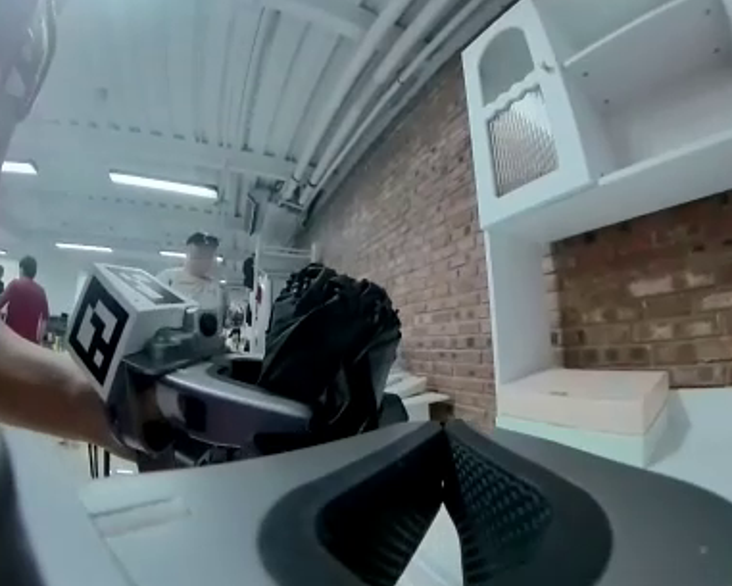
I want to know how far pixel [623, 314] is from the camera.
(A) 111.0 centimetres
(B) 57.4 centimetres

B

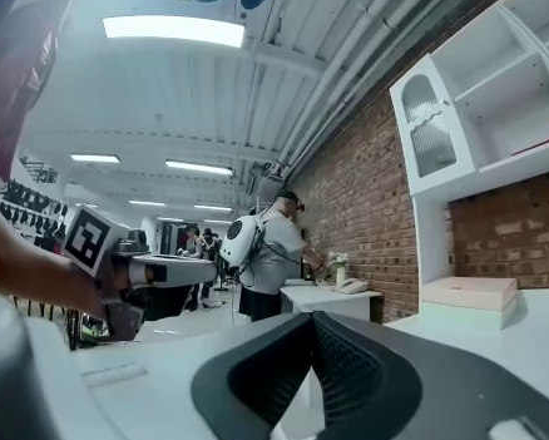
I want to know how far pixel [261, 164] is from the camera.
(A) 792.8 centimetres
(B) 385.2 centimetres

B

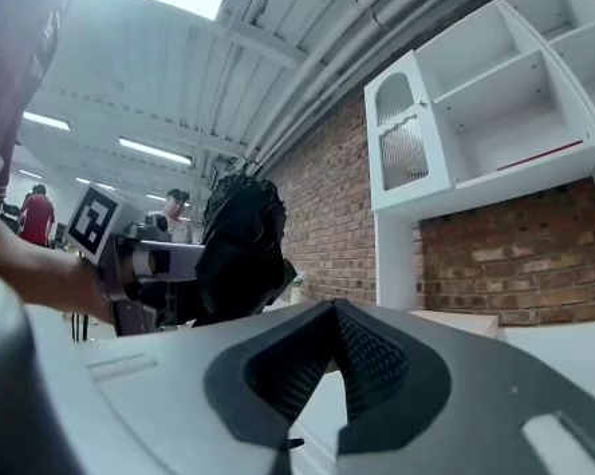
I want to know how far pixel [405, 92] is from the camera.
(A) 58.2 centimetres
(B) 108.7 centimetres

A

